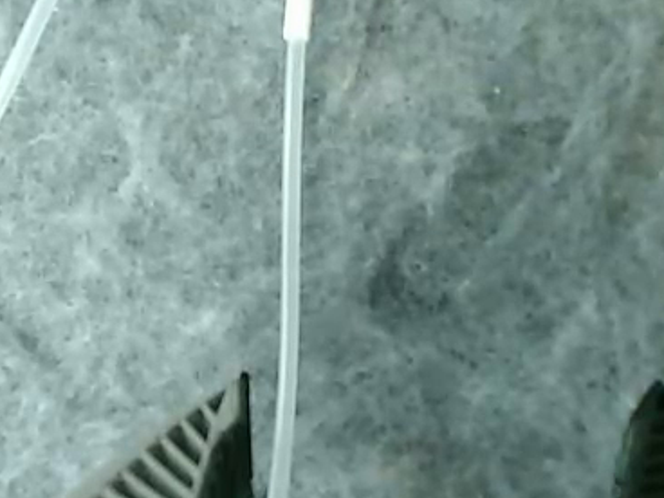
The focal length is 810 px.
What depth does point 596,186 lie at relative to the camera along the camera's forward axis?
12.6 cm

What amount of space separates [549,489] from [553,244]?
0.125 ft

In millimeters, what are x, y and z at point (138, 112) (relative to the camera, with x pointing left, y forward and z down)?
(33, 139, -23)

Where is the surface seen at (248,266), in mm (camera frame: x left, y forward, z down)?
(14, 134, 3)

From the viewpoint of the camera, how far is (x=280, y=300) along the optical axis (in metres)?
0.132

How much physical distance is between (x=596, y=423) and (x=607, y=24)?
6.1 centimetres

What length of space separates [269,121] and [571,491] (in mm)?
76

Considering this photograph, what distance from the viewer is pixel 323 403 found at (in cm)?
13.0

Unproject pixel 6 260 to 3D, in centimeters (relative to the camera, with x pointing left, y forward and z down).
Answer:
(5.6, 14.1, 0.2)

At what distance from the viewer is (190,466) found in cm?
10.3

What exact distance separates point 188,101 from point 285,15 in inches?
0.84

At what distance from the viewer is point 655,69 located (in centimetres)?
12.7

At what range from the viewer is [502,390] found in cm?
12.5

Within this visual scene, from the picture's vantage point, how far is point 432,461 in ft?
0.414

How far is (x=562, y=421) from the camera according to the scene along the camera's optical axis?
0.406ft

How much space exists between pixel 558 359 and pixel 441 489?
0.090ft

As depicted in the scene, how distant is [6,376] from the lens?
13.9cm
